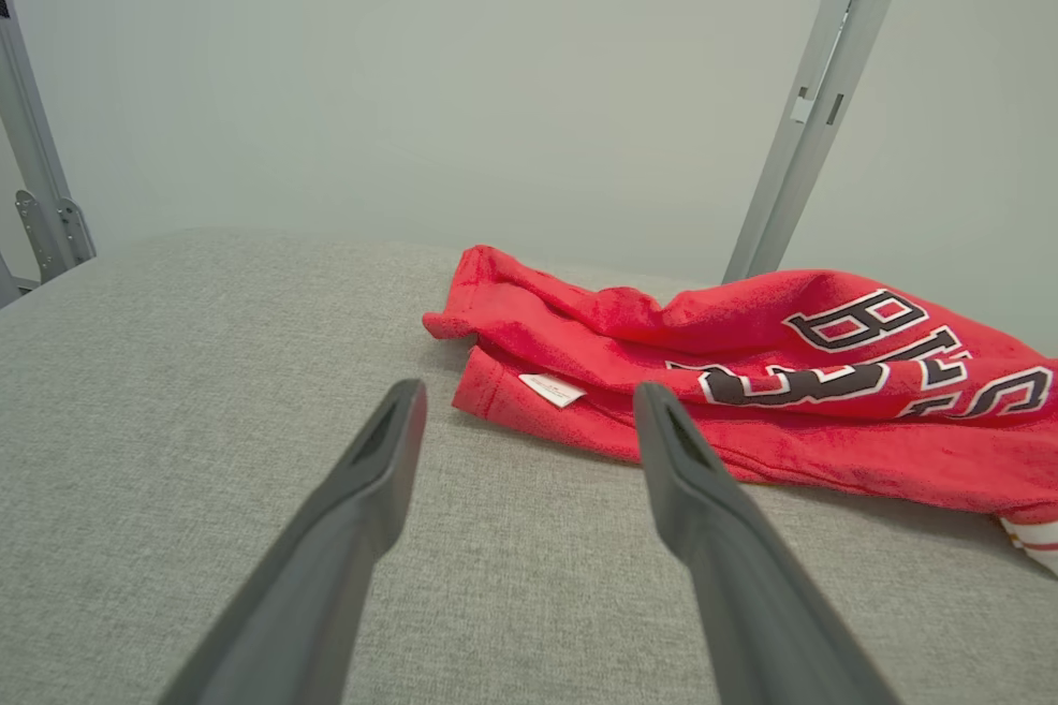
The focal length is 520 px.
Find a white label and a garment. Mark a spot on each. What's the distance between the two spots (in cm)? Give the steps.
White label: pixel (552, 388), depth ≈ 25.1 cm
Garment: pixel (789, 386), depth ≈ 23.9 cm
Gap across the image ≈ 10.8 cm
Depth gap = 25.1 − 23.9 = 1.2 cm
Straight-line distance = √(gap across the image² + depth gap²) = √(10.8² + 1.2²) = 10.9 cm
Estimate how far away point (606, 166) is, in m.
0.676
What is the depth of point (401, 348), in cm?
30.4
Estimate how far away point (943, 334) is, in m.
0.260
